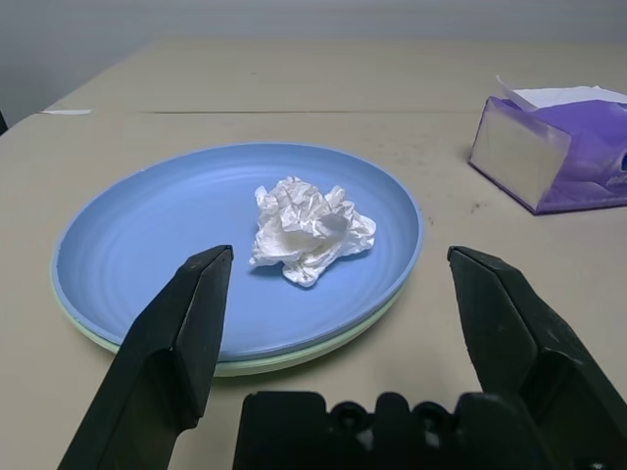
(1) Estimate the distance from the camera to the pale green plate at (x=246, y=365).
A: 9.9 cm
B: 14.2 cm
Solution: B
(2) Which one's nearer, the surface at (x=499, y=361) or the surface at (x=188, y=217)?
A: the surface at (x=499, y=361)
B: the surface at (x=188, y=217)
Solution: A
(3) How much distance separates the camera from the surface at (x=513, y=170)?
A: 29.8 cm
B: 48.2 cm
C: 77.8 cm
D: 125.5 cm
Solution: A
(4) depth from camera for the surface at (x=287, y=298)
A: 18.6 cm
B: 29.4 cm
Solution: A
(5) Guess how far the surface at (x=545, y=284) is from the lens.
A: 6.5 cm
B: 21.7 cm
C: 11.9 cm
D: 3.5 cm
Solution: B
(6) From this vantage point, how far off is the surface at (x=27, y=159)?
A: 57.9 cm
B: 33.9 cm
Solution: B
